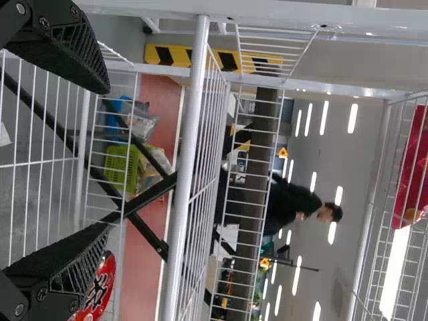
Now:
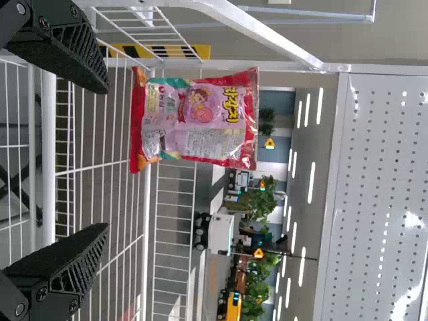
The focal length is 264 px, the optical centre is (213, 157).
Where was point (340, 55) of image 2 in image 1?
[339, 69]
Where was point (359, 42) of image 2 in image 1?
[359, 57]
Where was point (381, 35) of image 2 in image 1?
[381, 51]
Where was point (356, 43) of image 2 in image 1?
[356, 58]
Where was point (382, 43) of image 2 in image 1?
[382, 60]
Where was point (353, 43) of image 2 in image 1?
[353, 57]
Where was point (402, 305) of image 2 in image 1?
out of view
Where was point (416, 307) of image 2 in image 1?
out of view
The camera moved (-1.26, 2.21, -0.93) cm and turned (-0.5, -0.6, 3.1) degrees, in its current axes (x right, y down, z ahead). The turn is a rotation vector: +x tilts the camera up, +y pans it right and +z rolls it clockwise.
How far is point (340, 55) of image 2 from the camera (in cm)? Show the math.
Same point in image 1: (339, 69)
Lens distortion: small
With the camera's turn undone = (339, 69) rotated by (0.5, 0.6, -3.1) degrees = (338, 59)
Parallax in y = 59 - 55 = 4 px, too small to triangulate
Depth by eye ≈ 134.5 cm
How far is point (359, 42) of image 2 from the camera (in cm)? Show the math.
Same point in image 1: (359, 57)
Lens distortion: small
With the camera's turn undone = (359, 57) rotated by (0.5, 0.6, -3.1) degrees = (357, 46)
Parallax in y = 46 - 42 = 4 px, too small to triangulate
Depth by eye ≈ 131.2 cm
